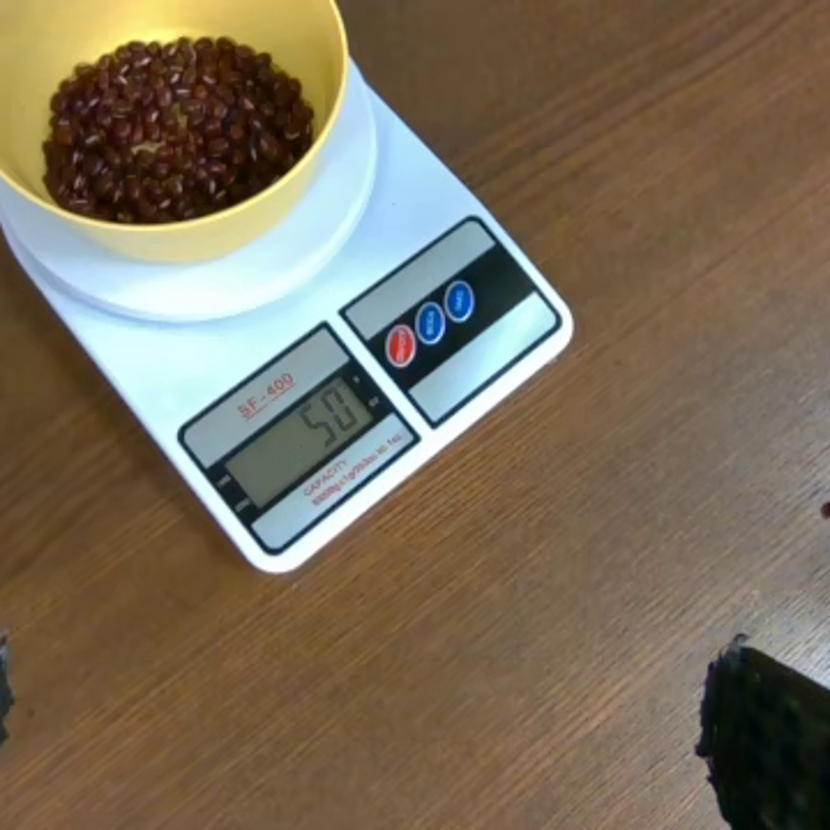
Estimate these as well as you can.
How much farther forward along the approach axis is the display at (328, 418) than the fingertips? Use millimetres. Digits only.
171

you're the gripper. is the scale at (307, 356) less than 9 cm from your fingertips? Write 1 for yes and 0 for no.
0

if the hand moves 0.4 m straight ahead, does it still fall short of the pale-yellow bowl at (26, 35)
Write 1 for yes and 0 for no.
0

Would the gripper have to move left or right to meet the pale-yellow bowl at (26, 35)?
left

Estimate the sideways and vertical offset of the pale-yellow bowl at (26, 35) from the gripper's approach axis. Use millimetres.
left 114 / up 77

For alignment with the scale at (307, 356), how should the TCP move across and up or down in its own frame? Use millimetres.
left 21 / down 28

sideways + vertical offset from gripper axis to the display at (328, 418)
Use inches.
left 0.5 / down 1.9

